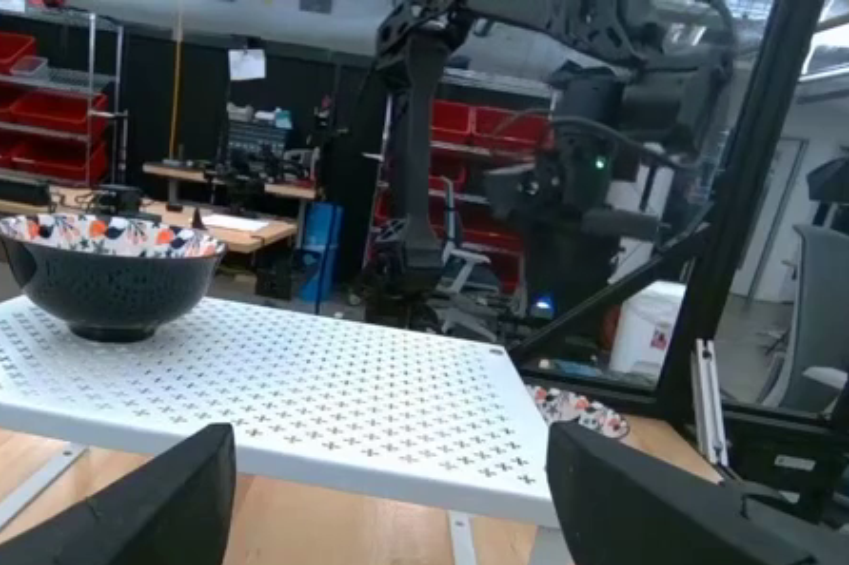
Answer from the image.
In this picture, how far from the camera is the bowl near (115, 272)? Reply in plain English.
The camera sees the bowl near (115, 272) at a depth of 11.4 inches.
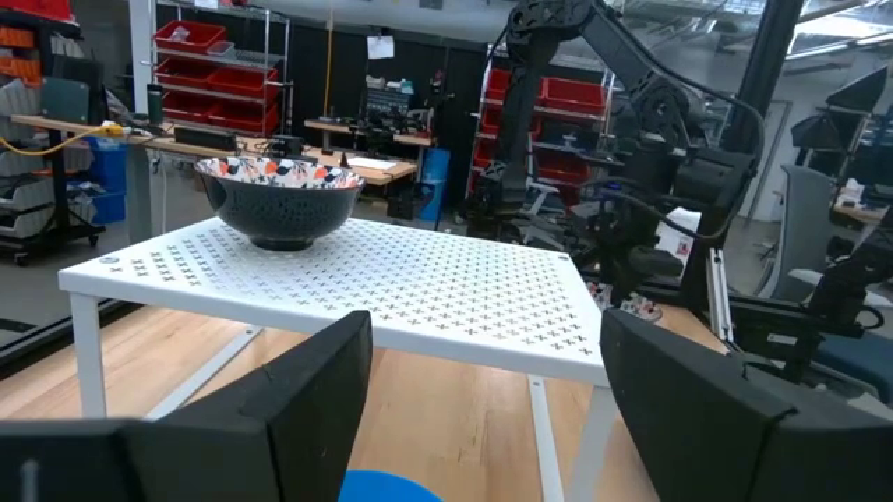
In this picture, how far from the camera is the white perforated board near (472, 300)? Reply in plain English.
The camera sees the white perforated board near (472, 300) at a depth of 11.5 inches.
